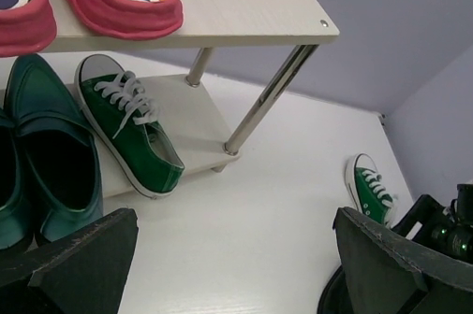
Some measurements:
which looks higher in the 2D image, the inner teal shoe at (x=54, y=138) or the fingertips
The inner teal shoe at (x=54, y=138) is higher in the 2D image.

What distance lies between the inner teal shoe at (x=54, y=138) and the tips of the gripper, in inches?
14.3 inches away.

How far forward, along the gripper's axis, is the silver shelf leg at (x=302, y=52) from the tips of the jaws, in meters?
About 0.339 meters.

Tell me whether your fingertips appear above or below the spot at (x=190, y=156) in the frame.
In the frame, the fingertips are below the spot at (x=190, y=156).

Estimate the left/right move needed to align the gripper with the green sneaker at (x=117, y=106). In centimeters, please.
Looks like 18.2 centimeters to the left.

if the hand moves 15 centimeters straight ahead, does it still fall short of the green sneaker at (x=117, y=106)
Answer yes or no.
yes

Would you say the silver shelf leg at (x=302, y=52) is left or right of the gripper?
Pretty sure it's right.

